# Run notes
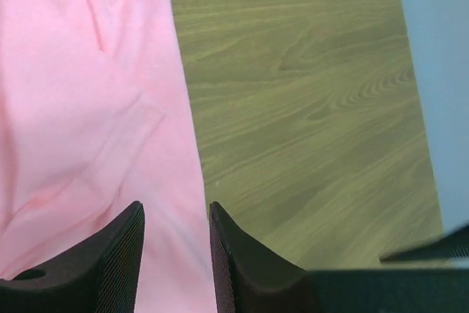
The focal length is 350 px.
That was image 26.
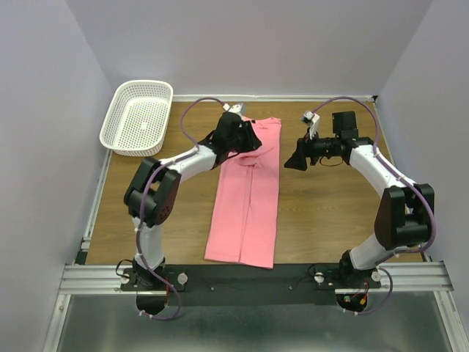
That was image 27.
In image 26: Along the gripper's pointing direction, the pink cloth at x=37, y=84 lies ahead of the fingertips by 9.2 centimeters.
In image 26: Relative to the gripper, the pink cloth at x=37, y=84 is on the left.
